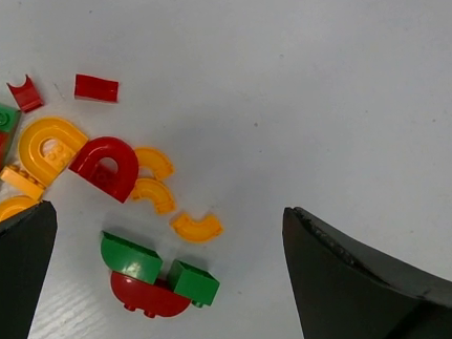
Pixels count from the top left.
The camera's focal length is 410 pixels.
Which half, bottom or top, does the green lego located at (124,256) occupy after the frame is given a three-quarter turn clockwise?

bottom

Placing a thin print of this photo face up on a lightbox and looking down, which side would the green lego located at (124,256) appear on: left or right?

left

